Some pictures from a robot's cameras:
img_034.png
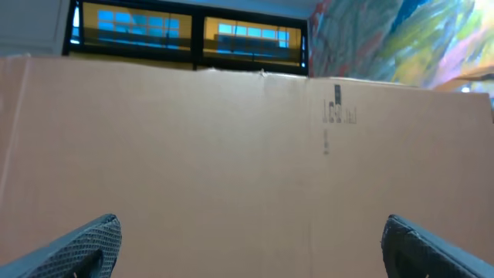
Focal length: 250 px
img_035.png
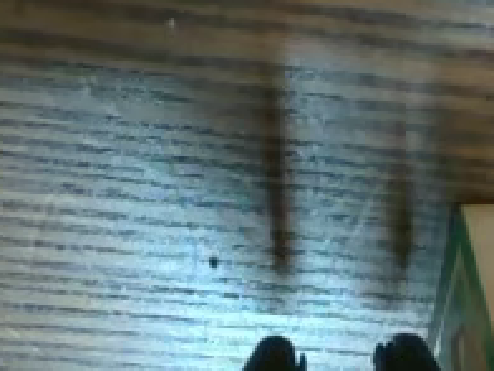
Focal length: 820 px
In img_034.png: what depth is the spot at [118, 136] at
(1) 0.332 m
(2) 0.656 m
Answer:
2
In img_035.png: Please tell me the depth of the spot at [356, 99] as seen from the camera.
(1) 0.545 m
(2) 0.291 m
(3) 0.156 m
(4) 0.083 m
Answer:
4
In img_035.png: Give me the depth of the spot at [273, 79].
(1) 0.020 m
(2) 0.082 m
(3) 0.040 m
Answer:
2
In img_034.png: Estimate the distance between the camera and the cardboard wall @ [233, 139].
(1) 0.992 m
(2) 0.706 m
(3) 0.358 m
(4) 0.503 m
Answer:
2
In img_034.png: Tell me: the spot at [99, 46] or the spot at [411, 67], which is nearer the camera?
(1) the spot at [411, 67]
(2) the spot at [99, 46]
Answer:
1
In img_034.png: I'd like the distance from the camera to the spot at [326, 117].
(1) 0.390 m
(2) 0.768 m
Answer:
2
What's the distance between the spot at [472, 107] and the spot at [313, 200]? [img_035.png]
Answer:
0.021 m.
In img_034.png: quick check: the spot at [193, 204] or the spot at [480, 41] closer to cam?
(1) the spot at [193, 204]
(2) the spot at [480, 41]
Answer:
1
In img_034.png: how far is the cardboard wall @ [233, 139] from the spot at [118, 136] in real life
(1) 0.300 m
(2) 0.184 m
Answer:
1
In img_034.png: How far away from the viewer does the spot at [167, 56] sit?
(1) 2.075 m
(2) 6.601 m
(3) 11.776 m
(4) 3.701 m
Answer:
1
